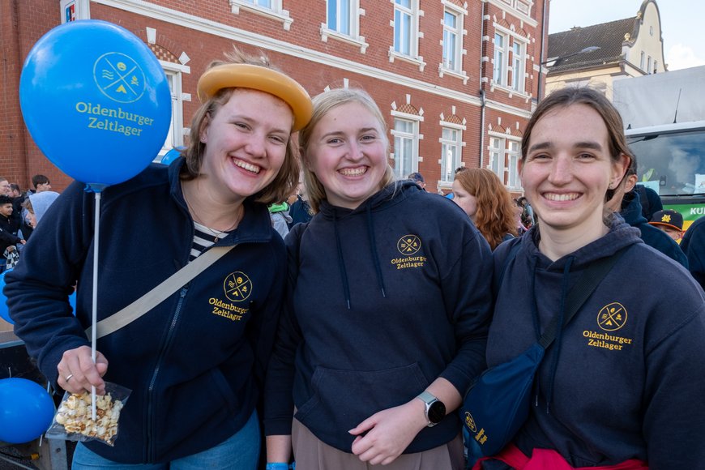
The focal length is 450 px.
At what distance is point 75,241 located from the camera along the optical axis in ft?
4.84

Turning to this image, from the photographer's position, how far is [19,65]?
719 cm

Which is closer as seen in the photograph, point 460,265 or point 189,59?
point 460,265

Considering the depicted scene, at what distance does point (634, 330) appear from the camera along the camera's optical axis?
3.88ft

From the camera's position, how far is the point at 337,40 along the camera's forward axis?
11.4m

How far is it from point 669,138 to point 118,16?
8.64 m

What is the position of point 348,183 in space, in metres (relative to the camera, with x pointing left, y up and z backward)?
(0.02, 0.20, -1.72)

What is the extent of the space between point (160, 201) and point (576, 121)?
1420mm

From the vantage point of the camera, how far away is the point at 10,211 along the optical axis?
6707 mm

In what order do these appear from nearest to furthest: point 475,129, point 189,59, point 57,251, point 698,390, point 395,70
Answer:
point 698,390
point 57,251
point 189,59
point 395,70
point 475,129

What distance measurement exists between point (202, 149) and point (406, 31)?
530 inches

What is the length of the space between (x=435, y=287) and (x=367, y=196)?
44cm

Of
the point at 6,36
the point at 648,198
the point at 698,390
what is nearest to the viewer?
the point at 698,390

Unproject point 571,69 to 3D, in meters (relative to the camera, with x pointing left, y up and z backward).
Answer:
(-14.74, 11.14, -30.23)

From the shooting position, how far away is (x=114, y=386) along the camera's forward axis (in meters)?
1.45

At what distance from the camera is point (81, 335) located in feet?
4.83

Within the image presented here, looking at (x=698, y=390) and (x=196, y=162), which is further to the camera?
(x=196, y=162)

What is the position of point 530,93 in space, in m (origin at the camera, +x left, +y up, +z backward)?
(-7.49, 5.96, -18.94)

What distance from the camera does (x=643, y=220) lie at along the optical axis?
8.18 feet

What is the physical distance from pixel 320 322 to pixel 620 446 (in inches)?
38.6

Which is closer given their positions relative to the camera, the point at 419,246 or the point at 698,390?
the point at 698,390

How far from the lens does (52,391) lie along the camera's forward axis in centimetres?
255

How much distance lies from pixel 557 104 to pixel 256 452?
5.60 ft
